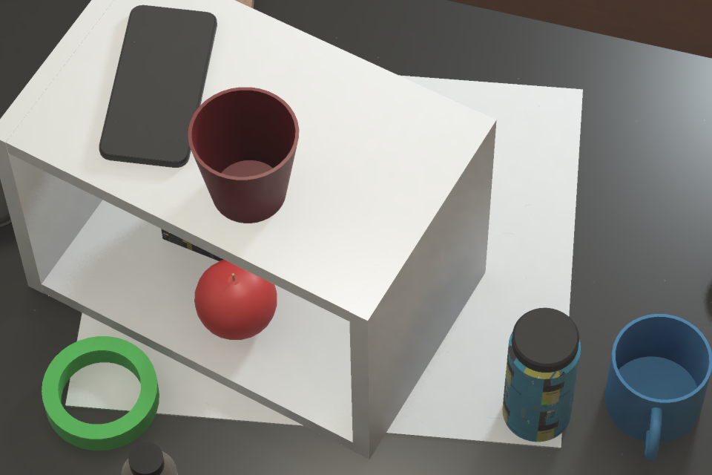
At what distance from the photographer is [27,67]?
7.794ft

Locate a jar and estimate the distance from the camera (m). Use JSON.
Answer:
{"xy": [541, 374], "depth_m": 2.041}

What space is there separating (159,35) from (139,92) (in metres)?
0.062

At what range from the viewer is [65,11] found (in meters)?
2.411

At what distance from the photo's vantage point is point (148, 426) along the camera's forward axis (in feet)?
7.107

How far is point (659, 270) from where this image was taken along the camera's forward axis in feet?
7.374

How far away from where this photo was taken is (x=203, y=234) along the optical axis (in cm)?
196.6

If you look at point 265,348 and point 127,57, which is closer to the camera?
point 127,57

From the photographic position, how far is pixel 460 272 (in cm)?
215.2

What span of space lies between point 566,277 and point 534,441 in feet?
0.586

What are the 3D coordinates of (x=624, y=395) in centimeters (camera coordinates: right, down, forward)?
(24.0, 14.1, 210.8)

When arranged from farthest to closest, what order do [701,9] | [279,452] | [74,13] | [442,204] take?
[701,9] → [74,13] → [279,452] → [442,204]

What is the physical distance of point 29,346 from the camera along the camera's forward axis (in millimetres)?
2213

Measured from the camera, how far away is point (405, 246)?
195.7 cm

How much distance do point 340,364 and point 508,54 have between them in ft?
1.306

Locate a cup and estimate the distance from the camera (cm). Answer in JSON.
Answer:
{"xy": [245, 148], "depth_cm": 198.7}

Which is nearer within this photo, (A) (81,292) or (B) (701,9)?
(A) (81,292)

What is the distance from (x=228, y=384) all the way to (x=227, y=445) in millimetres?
59

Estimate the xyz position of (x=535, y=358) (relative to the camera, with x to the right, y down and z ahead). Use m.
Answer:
(0.154, 0.103, 2.029)
